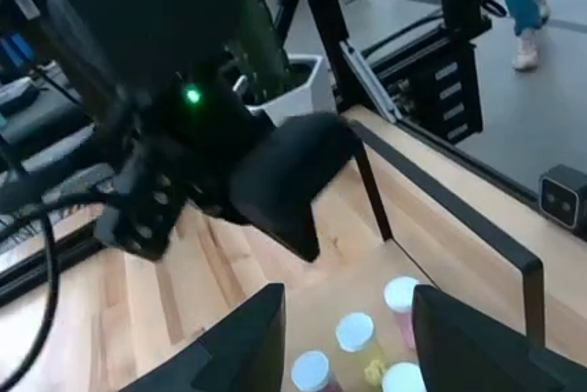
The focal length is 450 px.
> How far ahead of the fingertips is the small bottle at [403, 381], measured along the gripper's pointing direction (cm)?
12.0cm along the approach axis.
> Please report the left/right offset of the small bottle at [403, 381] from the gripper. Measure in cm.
4.5cm right, approximately.
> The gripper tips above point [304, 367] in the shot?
Yes.
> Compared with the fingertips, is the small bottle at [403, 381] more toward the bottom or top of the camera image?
The small bottle at [403, 381] is closer to the bottom edge than the fingertips.
